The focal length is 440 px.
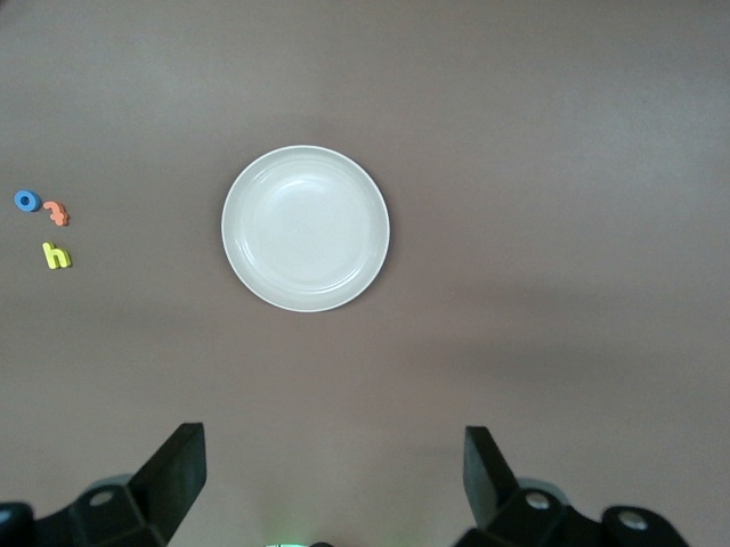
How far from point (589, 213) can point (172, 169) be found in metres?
0.512

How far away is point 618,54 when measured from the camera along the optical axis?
19.64 inches

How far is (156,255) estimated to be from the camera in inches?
21.95

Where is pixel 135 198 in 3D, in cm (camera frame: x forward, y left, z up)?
(54.0, 28.7, 9.4)

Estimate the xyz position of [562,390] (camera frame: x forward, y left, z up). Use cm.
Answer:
(59.6, -26.5, -15.6)

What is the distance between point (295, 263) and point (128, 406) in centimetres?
31.5

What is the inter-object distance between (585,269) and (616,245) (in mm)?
47

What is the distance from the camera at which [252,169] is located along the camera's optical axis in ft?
1.674

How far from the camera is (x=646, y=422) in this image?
60.8 cm

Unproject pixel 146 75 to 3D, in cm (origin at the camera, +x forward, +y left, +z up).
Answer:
(50.6, 25.6, 23.1)

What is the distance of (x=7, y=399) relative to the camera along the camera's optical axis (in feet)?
1.982

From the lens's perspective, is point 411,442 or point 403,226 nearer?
point 403,226

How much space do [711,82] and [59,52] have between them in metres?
0.749

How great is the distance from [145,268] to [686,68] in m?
0.691

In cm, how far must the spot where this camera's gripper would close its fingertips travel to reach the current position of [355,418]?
46.5

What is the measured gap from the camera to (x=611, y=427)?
0.609 meters

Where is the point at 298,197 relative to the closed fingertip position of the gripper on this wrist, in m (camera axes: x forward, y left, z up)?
(0.371, 0.074, 0.154)

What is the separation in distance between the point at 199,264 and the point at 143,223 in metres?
0.084

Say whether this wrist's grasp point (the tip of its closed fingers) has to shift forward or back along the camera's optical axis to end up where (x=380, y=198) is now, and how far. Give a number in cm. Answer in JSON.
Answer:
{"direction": "forward", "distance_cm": 35.3}

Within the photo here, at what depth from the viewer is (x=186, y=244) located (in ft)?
1.817

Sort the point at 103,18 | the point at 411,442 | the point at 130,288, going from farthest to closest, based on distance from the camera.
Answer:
the point at 411,442 > the point at 130,288 > the point at 103,18

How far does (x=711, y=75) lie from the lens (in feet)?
1.652

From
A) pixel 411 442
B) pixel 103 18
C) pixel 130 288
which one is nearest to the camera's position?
pixel 103 18

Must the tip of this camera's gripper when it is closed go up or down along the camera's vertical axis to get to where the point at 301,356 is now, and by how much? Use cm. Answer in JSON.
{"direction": "down", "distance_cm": 4.8}

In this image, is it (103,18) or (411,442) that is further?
(411,442)

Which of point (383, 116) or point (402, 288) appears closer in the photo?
point (383, 116)

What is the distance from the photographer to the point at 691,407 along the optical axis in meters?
0.602
